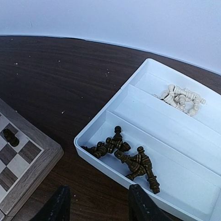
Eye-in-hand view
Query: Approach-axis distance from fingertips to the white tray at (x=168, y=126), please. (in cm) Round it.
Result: 18 cm
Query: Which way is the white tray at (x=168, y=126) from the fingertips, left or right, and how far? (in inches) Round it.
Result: right 5 in
